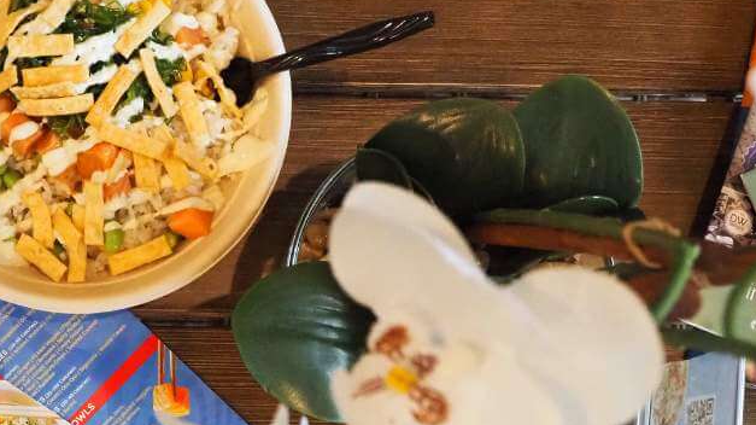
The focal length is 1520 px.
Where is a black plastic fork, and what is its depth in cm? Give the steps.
Pixel: (323, 51)
Edges: (224, 82), (433, 16)
Span in the image = sqrt((433 - 224)^2 + (82 - 16)^2) = 219 px
Real span: about 9.3 cm
Distance = focal length * real span / span in the image = 1520 * 9.3 / 219 = 64.5 cm
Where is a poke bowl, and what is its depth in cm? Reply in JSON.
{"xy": [72, 102], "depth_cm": 66.2}
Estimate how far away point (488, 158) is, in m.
0.549
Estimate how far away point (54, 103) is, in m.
0.661
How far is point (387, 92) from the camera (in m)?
0.716
